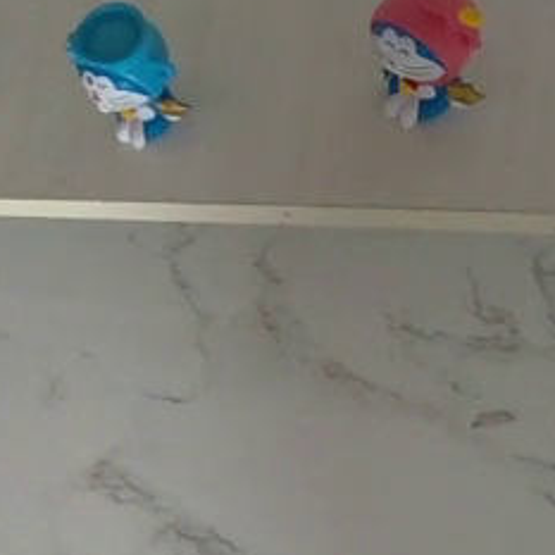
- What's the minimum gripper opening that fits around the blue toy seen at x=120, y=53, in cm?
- I'd estimate 2.7 centimetres.
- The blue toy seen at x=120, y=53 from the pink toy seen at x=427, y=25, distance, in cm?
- My estimate is 8.8 centimetres.
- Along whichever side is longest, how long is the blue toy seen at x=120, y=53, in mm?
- 46 millimetres or so.
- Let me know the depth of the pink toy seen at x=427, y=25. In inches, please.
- I'd say 9.9 inches.
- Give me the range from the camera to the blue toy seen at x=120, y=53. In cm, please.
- It's roughly 27.6 centimetres from the lens.
